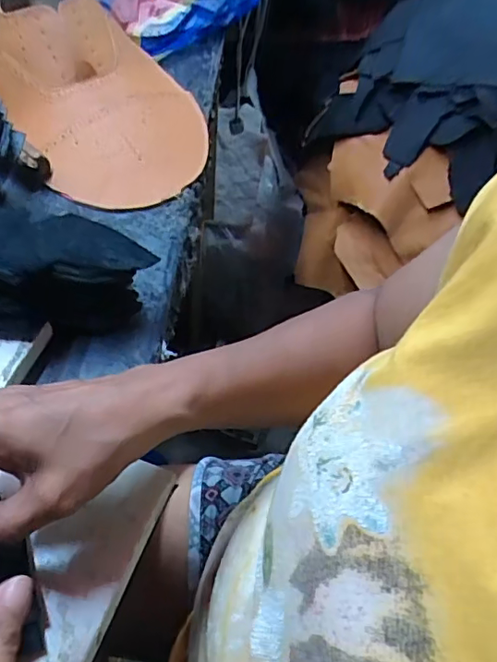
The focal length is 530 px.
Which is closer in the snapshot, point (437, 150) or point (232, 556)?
point (232, 556)

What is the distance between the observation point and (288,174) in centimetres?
142.7

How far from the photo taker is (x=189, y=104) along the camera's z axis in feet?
1.91

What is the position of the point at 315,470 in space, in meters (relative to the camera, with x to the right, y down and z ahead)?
(0.025, 0.059, 0.213)

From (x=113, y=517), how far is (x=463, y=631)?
0.20 m

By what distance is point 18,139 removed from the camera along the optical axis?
1.458 ft

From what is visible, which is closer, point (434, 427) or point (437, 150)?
point (434, 427)

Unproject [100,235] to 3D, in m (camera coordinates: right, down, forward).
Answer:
(-0.116, -0.066, 0.401)

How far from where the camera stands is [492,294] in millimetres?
197

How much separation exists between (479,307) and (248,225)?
1041mm

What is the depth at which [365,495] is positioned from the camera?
0.19m

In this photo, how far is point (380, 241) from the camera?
948 mm

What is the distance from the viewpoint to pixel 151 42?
0.65m

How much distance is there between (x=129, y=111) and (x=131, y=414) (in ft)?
1.26

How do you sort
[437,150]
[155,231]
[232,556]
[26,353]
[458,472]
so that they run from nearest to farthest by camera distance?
[458,472] → [232,556] → [26,353] → [155,231] → [437,150]

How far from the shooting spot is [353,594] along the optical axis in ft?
0.58

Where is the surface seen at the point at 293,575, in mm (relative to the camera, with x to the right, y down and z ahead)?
(17, 101, 205)

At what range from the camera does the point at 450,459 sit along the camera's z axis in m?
0.18

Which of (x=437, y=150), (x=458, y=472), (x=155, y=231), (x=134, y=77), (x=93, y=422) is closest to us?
(x=458, y=472)

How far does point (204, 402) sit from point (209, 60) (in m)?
0.52

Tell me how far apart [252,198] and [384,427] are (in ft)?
3.61

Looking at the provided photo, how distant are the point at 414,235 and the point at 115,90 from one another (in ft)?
1.82

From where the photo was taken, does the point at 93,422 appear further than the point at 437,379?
Yes
